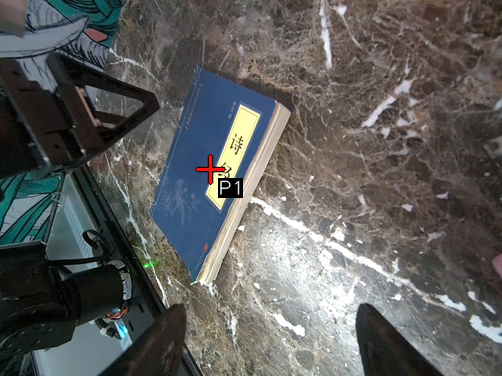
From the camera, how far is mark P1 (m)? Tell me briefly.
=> It's roughly 0.219m from the lens.
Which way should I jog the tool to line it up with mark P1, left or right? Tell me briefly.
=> Going by the photo, left.
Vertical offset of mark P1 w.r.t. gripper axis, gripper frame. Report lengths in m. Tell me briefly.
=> A correction of 0.011m up.
